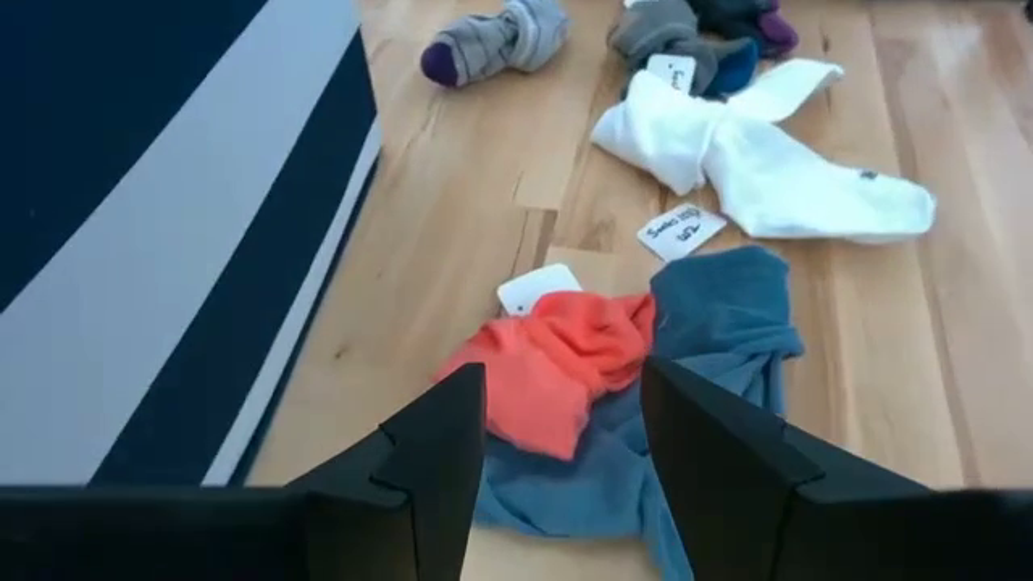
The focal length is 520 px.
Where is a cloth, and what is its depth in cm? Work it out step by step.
Location: (514, 39)
Opposite edges: (422, 56), (568, 25)
Apparent size = √((568 − 422)² + (56 − 25)²) = 149 px
Actual size ≈ 12.6 cm
Distance = focal length × actual size ÷ apparent size = 520 × 12.6 ÷ 149 = 44.0 cm
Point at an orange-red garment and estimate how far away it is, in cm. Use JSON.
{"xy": [560, 355], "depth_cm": 24.9}
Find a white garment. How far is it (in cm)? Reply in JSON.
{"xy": [794, 196], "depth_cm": 32.9}
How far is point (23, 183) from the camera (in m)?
0.138
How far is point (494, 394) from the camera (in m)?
0.237
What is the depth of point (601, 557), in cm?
23.4
